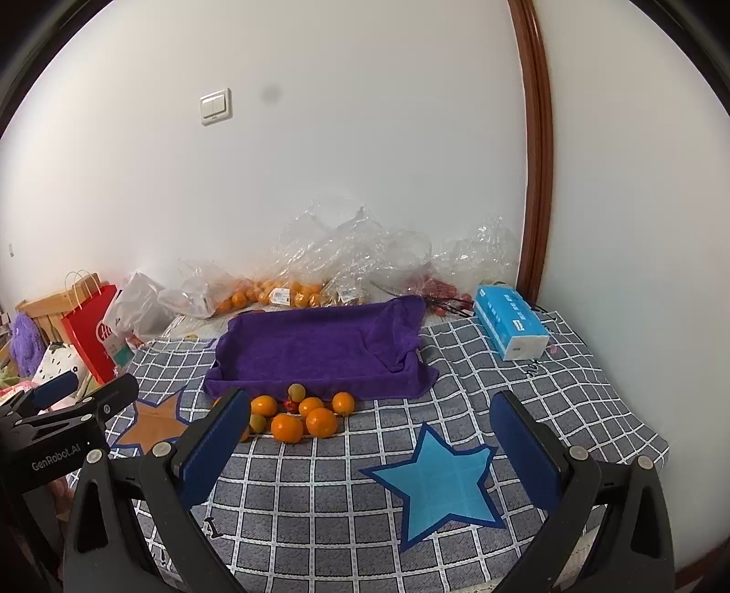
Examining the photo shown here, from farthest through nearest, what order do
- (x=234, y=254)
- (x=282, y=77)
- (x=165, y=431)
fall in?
(x=234, y=254) → (x=282, y=77) → (x=165, y=431)

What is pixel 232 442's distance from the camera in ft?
0.287

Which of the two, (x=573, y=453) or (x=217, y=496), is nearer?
(x=573, y=453)

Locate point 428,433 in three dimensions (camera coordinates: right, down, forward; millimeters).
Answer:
(76, 160, 335)

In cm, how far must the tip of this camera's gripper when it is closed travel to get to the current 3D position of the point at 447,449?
24.7

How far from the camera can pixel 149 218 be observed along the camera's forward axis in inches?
23.83

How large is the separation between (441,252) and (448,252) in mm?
17

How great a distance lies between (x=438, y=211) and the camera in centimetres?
64.9

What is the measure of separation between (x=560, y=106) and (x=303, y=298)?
30.71 inches

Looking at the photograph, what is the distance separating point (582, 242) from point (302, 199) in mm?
657

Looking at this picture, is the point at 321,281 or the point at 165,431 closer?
the point at 165,431

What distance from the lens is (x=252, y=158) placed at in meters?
0.565

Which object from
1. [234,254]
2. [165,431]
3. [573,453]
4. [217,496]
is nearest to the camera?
[573,453]

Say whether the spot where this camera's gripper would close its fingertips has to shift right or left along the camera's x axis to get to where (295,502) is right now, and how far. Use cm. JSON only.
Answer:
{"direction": "left", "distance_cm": 8.5}

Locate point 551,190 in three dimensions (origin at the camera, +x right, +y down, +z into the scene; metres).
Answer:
(0.456, -0.301, 0.552)

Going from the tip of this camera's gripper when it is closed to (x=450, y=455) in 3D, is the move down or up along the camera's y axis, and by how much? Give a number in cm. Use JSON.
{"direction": "down", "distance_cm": 14.2}

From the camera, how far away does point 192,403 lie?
1.226ft

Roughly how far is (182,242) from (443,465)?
0.813m

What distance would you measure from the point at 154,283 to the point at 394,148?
32.11 inches

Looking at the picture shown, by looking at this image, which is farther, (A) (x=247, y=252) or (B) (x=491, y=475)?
(A) (x=247, y=252)

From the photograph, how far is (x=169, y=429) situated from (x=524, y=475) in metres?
0.463

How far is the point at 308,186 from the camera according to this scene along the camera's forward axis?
61.0 cm

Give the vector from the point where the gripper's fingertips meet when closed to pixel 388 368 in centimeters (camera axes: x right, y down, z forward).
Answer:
(2.9, 5.7, 31.3)

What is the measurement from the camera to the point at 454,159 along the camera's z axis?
1.915ft

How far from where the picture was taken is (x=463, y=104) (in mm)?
512

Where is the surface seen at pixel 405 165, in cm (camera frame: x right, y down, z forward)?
(8.3, -33.8, 59.2)

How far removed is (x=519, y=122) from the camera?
20.63 inches
